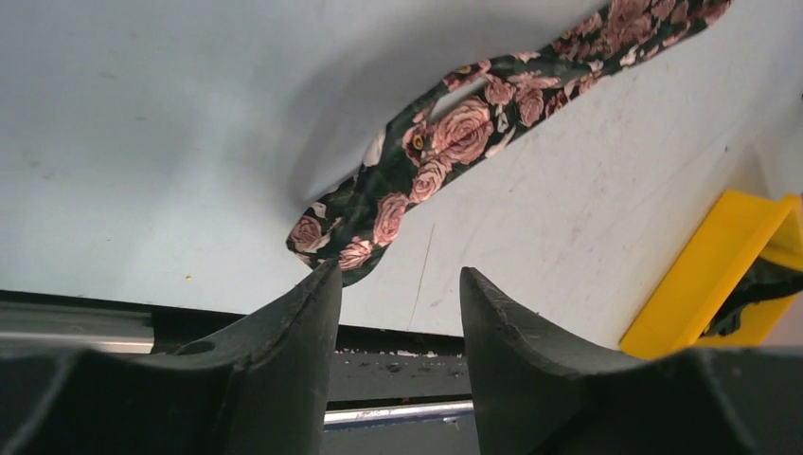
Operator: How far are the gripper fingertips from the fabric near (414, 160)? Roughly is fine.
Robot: Roughly 5 cm.
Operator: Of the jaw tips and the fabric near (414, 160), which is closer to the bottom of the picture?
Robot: The jaw tips.
